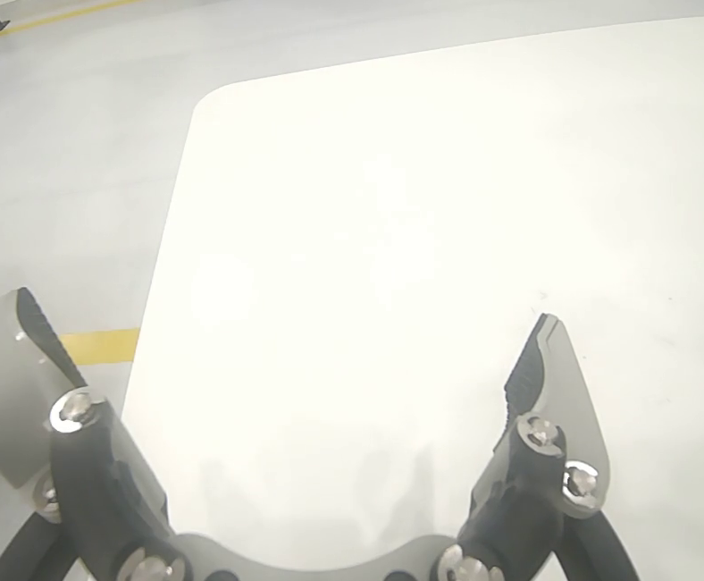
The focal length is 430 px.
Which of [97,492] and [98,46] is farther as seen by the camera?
[98,46]

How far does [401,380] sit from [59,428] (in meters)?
0.228

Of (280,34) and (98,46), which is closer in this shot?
(280,34)

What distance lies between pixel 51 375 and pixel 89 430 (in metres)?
0.017

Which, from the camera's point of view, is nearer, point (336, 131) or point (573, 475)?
point (573, 475)

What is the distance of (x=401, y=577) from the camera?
62 millimetres

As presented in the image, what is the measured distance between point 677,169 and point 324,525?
39.2 centimetres

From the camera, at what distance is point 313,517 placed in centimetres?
23.5

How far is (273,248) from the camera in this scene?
358 mm

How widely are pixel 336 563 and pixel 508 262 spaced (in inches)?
9.15

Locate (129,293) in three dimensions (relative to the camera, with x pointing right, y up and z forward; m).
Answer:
(-0.664, -0.009, 1.222)

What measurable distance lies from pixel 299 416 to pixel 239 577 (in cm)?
21.6

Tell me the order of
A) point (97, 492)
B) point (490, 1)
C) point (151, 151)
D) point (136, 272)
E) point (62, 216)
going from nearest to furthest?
1. point (97, 492)
2. point (136, 272)
3. point (62, 216)
4. point (151, 151)
5. point (490, 1)

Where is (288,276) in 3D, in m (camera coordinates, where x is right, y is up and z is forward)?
(-0.051, 0.011, 0.339)

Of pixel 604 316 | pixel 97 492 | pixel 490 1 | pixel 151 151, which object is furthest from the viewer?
pixel 490 1

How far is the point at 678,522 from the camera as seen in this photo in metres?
0.220

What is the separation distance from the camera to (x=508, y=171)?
0.384 metres

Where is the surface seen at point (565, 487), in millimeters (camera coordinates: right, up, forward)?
(40, -37, 82)

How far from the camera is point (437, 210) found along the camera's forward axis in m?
0.366

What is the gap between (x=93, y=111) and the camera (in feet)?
6.091

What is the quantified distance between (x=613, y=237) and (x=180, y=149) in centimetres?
161.2

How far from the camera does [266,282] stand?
337 mm

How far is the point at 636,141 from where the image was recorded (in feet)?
1.281
